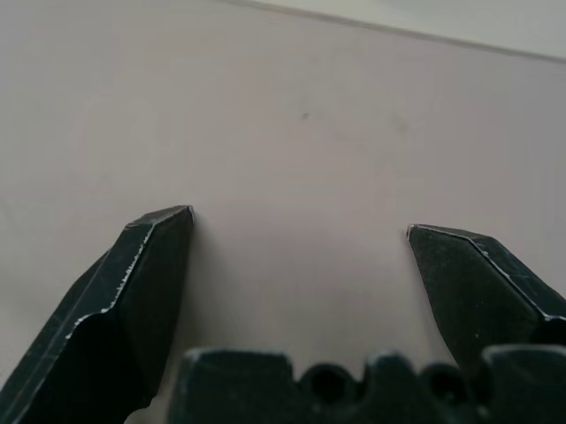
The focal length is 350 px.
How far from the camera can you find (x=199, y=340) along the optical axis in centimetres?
8.8

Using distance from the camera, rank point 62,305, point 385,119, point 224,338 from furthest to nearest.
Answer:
point 385,119 > point 224,338 > point 62,305

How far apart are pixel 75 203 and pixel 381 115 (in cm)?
10.6

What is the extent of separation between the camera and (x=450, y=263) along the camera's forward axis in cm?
7.9

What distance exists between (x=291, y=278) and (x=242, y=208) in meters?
0.026

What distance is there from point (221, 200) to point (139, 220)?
0.032m

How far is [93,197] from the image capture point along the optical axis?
0.340 ft

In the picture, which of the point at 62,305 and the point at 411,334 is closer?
the point at 62,305

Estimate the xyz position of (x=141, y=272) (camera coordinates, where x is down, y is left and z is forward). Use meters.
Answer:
(0.011, 0.025, 0.063)

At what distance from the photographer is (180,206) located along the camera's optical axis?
10.0cm

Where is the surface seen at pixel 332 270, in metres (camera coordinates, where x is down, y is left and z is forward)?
(0.017, -0.016, 0.098)

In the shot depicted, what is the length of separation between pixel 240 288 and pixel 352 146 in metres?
0.062

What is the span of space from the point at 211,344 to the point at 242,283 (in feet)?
0.057

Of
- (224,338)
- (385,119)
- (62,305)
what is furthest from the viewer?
(385,119)

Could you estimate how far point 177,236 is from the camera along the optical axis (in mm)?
81

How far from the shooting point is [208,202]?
0.105m

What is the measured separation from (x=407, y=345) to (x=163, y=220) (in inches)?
2.77

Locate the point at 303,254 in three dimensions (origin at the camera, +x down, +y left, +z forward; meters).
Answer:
(0.012, -0.008, 0.100)

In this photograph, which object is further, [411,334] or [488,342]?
[411,334]

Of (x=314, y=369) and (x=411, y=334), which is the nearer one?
(x=314, y=369)

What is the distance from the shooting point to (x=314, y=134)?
12.1 cm

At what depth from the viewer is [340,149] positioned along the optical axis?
11.9 centimetres

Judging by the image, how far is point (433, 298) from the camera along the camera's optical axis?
0.285 ft
